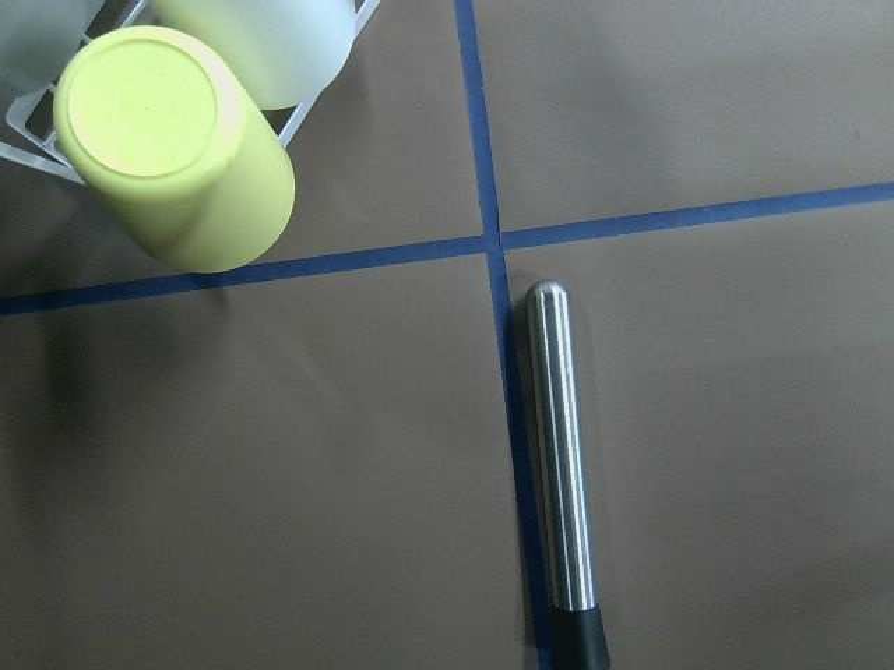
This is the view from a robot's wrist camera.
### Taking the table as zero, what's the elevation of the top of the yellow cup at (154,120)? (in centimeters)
Its top is 15.8 centimetres up.

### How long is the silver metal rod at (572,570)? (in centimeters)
Approximately 17.5 centimetres.

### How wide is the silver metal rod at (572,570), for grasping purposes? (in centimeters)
The silver metal rod at (572,570): about 2.1 centimetres.

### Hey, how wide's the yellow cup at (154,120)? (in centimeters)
Best guess: 5.6 centimetres.

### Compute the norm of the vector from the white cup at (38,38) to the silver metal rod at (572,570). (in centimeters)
roughly 35.4 centimetres

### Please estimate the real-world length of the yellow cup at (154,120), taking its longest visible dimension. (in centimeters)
I'd put the yellow cup at (154,120) at 9.6 centimetres.

